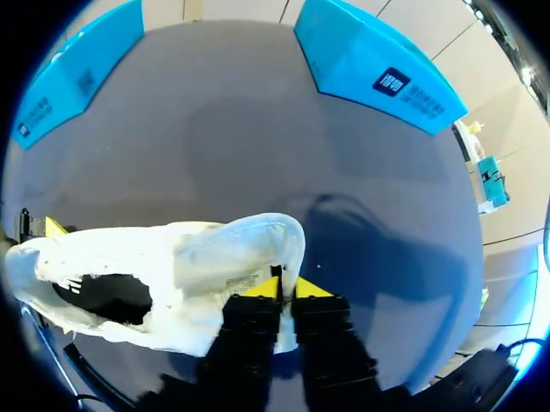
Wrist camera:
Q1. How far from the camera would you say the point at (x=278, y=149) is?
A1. around 7.8 in

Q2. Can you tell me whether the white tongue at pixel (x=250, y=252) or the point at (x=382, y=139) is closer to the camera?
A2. the white tongue at pixel (x=250, y=252)

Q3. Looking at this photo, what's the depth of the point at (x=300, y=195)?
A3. around 7.4 in

